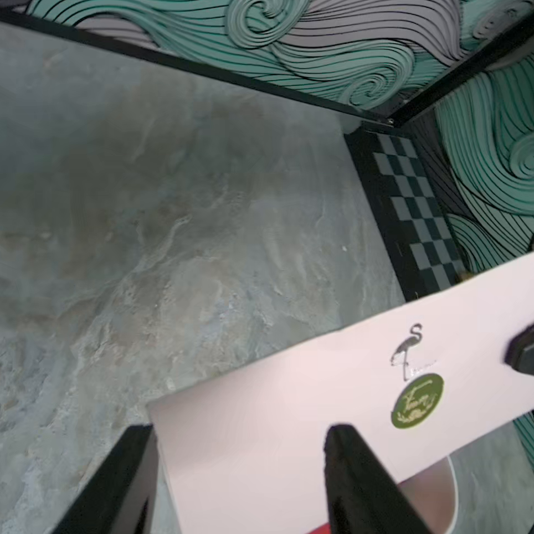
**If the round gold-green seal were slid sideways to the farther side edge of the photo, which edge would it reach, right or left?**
left

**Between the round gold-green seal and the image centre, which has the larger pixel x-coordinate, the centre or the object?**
the object

